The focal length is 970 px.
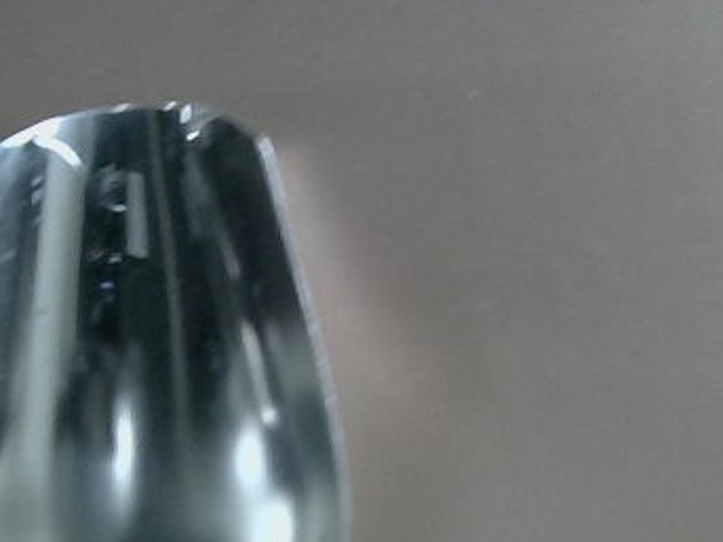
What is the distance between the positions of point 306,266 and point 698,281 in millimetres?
101

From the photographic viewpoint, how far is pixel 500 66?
0.825 ft

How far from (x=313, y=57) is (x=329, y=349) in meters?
0.075

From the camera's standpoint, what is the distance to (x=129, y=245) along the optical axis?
9.17 inches

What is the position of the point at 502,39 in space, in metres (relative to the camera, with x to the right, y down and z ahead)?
(0.036, -0.059, 0.251)

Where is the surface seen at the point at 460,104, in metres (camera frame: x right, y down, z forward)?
(0.025, -0.043, 0.252)

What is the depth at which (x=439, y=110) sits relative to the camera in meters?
0.252

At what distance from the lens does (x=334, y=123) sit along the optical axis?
0.251 m

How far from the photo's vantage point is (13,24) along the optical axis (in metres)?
0.248

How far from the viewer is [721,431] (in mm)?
260

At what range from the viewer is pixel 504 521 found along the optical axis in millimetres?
260

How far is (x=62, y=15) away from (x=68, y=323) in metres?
0.081

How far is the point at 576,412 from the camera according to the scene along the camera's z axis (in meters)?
0.258

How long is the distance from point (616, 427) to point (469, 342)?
0.147ft

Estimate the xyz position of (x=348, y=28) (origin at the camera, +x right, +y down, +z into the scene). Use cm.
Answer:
(-0.3, -6.2, 25.0)

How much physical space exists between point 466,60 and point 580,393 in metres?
0.091

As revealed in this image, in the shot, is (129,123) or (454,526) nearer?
(129,123)

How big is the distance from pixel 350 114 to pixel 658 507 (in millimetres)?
131

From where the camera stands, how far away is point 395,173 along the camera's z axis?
0.253 meters
